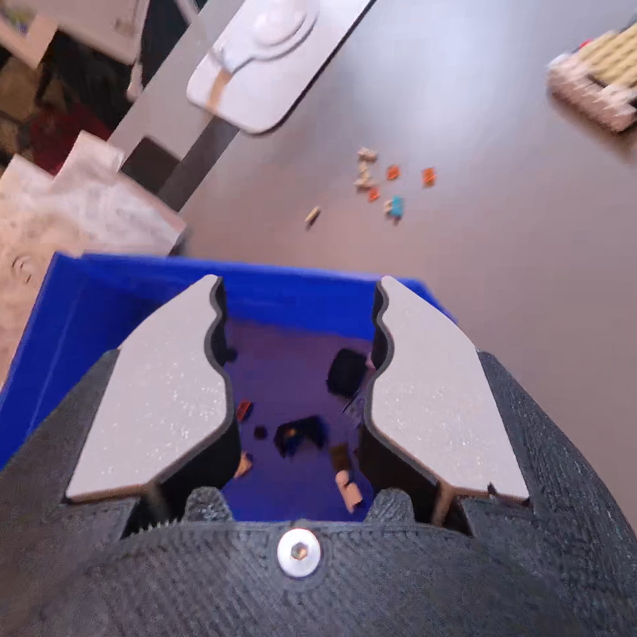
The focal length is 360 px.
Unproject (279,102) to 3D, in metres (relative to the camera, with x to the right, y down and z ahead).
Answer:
(-0.041, -0.219, 0.354)

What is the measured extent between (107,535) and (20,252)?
1.149 ft

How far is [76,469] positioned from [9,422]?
0.912ft

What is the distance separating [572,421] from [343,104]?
0.998 ft

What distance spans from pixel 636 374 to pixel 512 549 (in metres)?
0.212

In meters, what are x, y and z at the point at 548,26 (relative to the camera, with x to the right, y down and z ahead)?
(0.171, -0.220, 0.272)

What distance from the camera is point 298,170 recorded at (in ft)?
1.085

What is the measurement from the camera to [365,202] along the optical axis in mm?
298

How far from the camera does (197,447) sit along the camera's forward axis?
68 mm

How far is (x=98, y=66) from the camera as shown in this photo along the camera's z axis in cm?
174.9

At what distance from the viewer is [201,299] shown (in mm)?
109

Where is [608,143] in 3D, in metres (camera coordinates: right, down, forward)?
(0.187, -0.115, 0.240)

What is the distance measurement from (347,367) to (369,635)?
217 mm

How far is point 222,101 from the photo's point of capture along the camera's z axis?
1.265ft

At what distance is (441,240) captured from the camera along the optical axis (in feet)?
0.878

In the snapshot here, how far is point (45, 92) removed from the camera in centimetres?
196.5

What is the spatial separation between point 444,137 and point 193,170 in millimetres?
258

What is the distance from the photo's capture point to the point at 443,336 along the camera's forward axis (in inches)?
3.89
